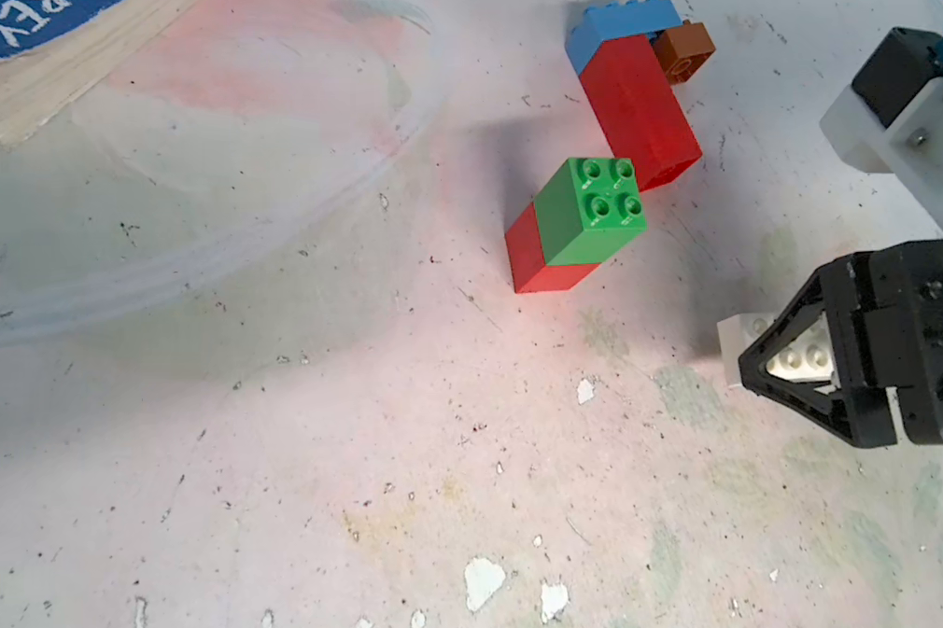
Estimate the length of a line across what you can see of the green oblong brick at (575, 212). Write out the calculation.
Actual size ~ 4.7 cm
Opposite edges: (537, 220), (640, 200)
Size in pixels = sqrt((640 - 537)**2 + (220 - 200)**2) = 105 px
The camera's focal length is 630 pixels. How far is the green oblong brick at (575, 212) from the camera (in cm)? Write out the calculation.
Distance from the camera = focal length * actual size / size in pixels = 630 * 4.7 / 105 = 28.2 cm
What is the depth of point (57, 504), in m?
0.234
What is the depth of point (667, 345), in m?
0.346
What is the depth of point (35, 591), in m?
0.224
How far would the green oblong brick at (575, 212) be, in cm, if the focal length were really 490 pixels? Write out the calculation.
Distance from the camera = focal length * actual size / size in pixels = 490 * 4.7 / 105 = 21.9 cm
